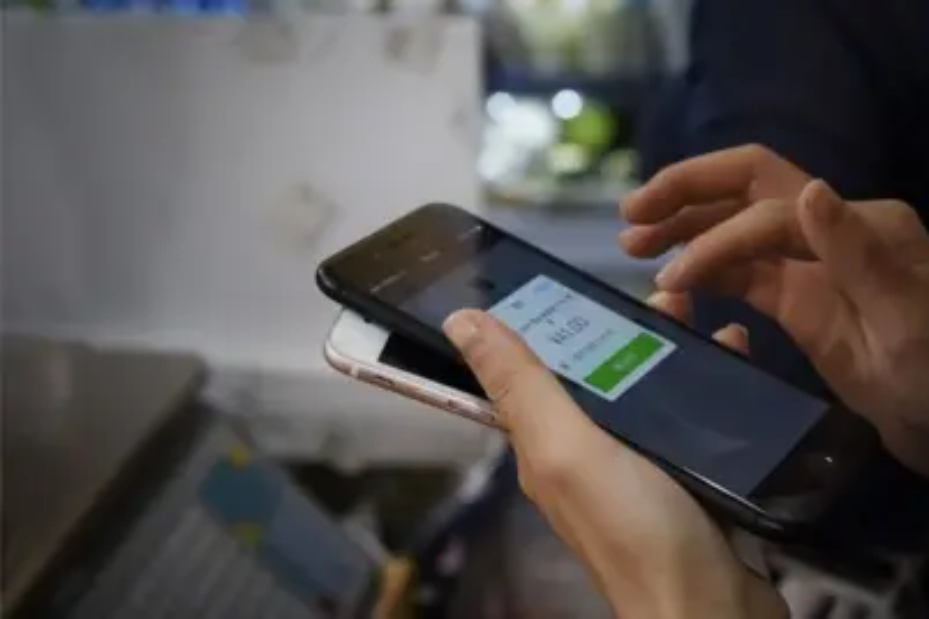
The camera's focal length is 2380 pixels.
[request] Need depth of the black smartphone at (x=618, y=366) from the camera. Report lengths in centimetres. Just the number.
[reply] 57.0
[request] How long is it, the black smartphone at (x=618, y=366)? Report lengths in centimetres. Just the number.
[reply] 13.0
